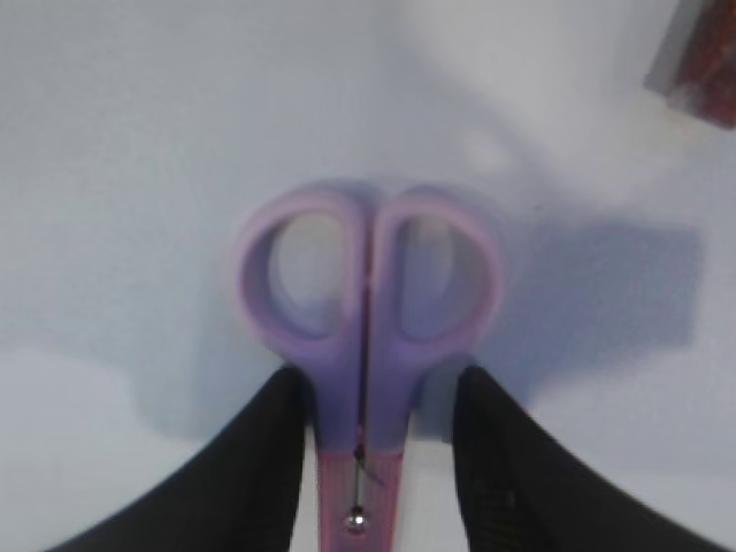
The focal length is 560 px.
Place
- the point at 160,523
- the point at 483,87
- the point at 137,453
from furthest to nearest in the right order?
1. the point at 137,453
2. the point at 483,87
3. the point at 160,523

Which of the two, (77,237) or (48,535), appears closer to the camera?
(77,237)

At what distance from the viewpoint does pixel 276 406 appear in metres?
0.098

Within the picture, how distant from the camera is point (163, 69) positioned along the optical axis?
3.89 inches

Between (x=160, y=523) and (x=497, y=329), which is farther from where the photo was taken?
(x=497, y=329)

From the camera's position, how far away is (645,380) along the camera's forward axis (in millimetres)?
114

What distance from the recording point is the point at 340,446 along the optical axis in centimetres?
11.4

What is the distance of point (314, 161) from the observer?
0.337 ft

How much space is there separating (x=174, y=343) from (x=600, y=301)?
8.4cm

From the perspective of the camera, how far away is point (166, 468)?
123mm

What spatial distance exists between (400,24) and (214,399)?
81 millimetres

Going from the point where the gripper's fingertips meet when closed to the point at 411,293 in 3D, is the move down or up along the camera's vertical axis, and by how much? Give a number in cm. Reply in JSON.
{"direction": "up", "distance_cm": 2.5}

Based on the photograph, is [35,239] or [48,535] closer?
[35,239]

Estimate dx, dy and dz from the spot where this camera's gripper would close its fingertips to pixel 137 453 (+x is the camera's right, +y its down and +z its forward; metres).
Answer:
(-0.052, 0.010, 0.002)

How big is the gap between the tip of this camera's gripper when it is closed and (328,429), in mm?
13

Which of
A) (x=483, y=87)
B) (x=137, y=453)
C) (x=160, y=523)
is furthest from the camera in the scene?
(x=137, y=453)

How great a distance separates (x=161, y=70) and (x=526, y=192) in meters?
0.068

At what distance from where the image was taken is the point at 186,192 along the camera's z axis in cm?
10.5

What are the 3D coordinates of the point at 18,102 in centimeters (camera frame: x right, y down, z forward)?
(-6.2, -2.7, 10.1)

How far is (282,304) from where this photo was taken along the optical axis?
0.110m

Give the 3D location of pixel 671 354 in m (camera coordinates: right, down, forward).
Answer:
(0.060, 0.019, 0.112)

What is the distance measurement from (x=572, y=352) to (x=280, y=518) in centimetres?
6.3

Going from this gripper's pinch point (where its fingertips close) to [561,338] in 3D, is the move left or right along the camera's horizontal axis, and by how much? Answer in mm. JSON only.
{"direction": "right", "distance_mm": 36}

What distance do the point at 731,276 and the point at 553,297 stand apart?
3.3cm

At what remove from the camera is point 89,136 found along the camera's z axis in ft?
0.336

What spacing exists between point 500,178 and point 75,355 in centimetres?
9.1

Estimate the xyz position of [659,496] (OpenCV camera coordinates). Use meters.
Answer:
(0.062, 0.051, 0.122)
